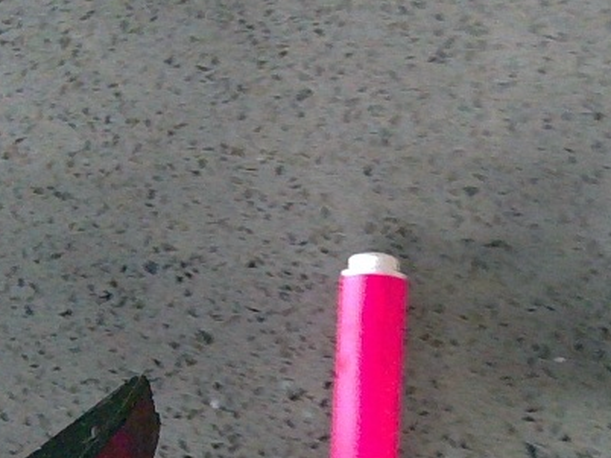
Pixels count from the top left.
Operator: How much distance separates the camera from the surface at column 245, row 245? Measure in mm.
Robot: approximately 160 millimeters
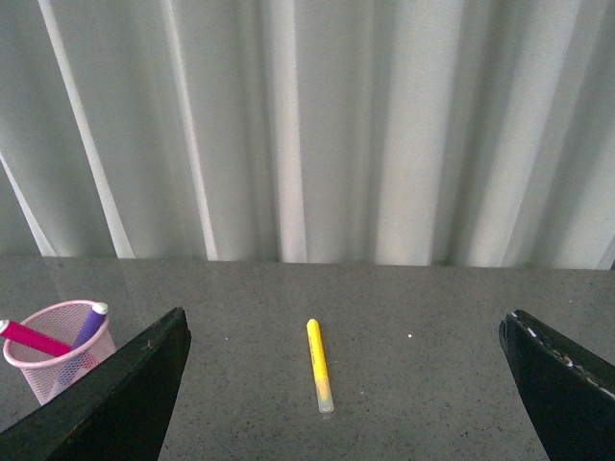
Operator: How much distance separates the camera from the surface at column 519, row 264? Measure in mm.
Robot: approximately 669 millimeters
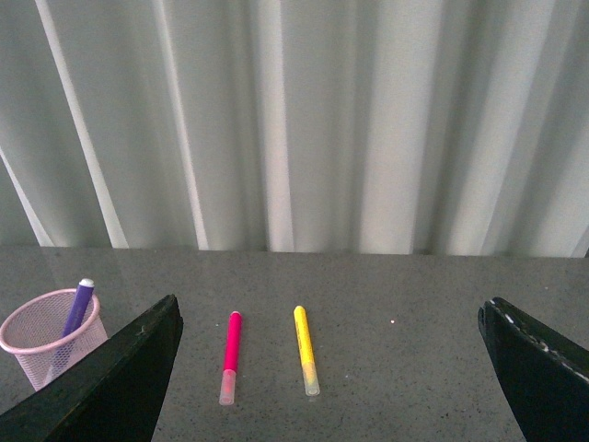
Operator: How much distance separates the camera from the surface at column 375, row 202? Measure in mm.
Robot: approximately 608 millimeters
